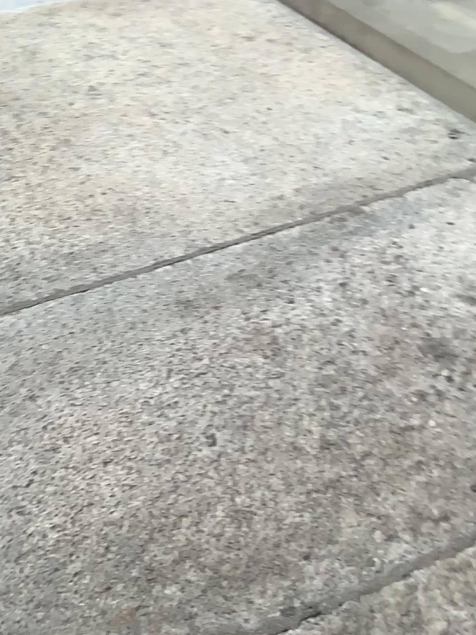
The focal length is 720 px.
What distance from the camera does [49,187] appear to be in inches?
99.3

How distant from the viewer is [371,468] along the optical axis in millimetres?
1665

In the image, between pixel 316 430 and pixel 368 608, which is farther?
pixel 316 430

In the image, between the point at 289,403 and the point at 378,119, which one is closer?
the point at 289,403

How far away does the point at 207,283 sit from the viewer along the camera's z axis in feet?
7.01

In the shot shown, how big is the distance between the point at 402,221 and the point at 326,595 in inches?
51.9

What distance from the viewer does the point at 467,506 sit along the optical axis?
159 cm

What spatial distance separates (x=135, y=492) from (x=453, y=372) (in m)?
0.86

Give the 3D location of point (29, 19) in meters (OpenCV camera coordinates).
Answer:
(-1.12, -1.60, 3.80)

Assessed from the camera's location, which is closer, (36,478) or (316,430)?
(36,478)

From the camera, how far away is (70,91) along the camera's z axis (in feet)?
10.2

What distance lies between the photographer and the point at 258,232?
7.63 feet

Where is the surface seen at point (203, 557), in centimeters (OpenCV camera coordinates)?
(-7, 49, 149)

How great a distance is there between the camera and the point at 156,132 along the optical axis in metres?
2.82

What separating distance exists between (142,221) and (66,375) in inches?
27.6

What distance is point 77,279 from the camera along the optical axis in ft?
7.03

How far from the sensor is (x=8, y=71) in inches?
129

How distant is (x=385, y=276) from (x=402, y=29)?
1.59 metres

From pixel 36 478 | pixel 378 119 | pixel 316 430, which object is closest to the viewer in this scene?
pixel 36 478

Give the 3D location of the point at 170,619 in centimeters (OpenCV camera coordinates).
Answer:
(-13, 57, 139)

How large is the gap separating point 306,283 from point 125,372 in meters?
0.61

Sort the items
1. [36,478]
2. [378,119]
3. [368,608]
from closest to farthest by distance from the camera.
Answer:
[368,608], [36,478], [378,119]

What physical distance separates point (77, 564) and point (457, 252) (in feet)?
4.74
